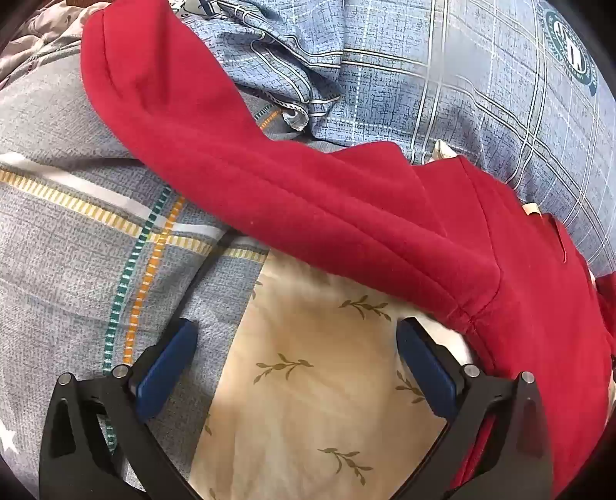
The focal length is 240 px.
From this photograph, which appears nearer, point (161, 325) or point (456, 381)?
point (456, 381)

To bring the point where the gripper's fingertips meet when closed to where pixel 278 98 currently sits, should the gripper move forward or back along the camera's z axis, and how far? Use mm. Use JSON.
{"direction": "forward", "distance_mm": 52}

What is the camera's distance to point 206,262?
13.1 centimetres

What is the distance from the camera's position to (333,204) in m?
0.075

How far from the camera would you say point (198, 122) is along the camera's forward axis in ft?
0.383

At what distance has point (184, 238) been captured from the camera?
4.28 inches

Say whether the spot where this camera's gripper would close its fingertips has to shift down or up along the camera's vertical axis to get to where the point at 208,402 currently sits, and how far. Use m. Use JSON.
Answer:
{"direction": "down", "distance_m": 0.030}

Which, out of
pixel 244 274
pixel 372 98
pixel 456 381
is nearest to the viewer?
pixel 456 381

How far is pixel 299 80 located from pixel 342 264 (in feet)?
0.624

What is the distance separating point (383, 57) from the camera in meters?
0.172

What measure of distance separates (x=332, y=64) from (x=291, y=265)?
0.635 feet

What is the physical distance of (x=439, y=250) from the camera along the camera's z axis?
83 mm

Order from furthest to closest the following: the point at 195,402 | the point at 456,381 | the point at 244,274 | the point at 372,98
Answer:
1. the point at 372,98
2. the point at 244,274
3. the point at 195,402
4. the point at 456,381

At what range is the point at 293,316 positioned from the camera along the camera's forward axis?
10.9 centimetres

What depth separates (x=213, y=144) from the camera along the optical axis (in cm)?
7.6

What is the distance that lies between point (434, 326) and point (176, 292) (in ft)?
0.426

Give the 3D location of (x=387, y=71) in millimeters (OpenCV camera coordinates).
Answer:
(95, -187, 180)

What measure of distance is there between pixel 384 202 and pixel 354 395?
93 mm

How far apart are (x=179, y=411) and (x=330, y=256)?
9.3 centimetres

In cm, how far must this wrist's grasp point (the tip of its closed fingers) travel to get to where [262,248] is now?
4.2

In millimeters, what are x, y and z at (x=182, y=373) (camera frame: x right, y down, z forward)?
(-53, 56, 90)

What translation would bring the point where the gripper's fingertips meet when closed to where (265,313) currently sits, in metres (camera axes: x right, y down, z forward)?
(-0.014, -0.005, -0.020)

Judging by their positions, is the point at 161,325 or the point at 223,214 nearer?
the point at 223,214

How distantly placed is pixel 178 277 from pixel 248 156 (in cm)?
6.7

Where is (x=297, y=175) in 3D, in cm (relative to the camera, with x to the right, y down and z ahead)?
(0.0, -2.6, 7.8)

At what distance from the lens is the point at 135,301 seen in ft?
0.277

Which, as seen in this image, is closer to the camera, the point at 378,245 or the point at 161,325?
the point at 378,245
